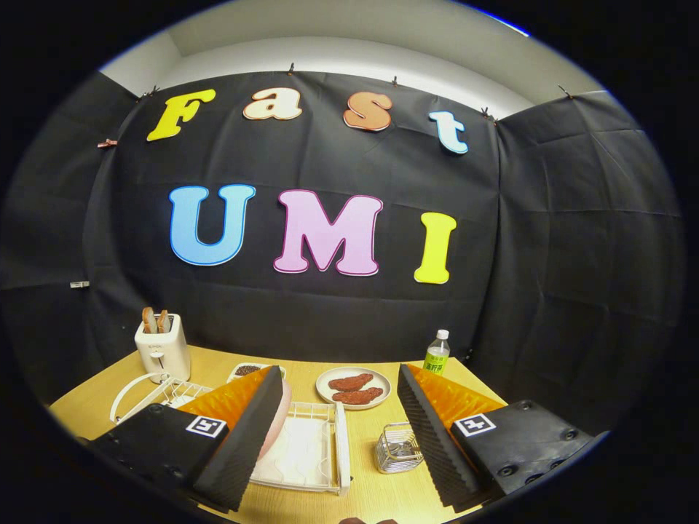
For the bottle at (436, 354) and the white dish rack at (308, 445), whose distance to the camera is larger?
The bottle is deeper.
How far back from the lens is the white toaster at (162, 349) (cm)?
Around 40.5 cm.
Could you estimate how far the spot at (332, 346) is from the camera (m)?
The depth is 0.799 m.
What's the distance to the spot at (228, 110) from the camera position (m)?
The depth is 0.661 m.
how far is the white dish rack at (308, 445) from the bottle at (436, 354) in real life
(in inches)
Just about 15.6 in.
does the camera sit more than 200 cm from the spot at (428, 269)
no
